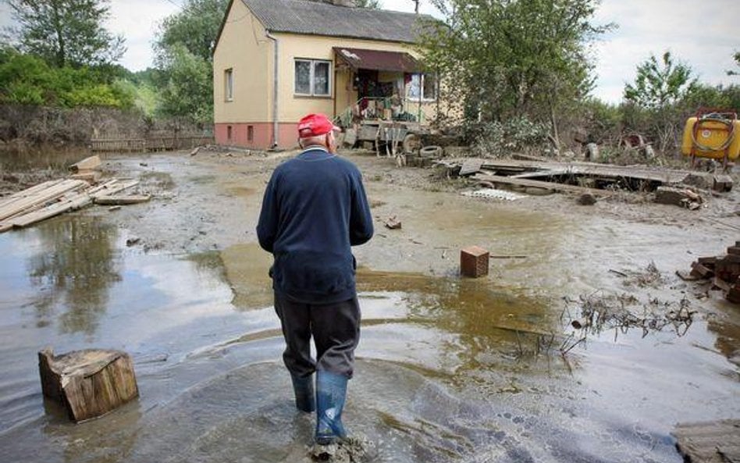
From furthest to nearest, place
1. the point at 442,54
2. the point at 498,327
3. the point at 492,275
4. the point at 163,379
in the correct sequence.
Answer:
the point at 442,54 > the point at 492,275 > the point at 498,327 > the point at 163,379

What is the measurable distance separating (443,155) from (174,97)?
89.0 feet

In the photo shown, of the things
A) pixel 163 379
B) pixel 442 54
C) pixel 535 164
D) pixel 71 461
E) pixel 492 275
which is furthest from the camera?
pixel 442 54

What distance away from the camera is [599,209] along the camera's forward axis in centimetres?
1034

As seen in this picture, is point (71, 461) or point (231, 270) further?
point (231, 270)

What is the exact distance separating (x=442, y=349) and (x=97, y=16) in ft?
123

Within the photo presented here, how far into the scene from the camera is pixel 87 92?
30.9 meters

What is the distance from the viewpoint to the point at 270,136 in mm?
23750

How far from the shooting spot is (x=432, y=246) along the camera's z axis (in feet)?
25.8

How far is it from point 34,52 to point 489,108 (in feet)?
97.8

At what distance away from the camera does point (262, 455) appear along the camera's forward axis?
314 cm

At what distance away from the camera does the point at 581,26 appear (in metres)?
15.8

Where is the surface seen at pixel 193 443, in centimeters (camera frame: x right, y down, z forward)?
(-100, 121, 324)

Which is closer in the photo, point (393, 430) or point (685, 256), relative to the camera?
point (393, 430)

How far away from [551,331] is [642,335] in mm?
780

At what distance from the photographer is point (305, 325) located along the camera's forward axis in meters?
3.23

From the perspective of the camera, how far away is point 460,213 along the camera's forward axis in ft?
33.4

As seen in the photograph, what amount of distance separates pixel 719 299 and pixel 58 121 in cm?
2977

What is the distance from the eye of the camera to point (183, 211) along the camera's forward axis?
1034cm

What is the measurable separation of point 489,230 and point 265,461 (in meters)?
6.35

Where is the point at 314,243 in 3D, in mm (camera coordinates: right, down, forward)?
(-296, 63, 3051)

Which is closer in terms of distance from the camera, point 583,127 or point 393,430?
point 393,430

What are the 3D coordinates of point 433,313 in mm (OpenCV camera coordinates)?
(607, 782, 5418)
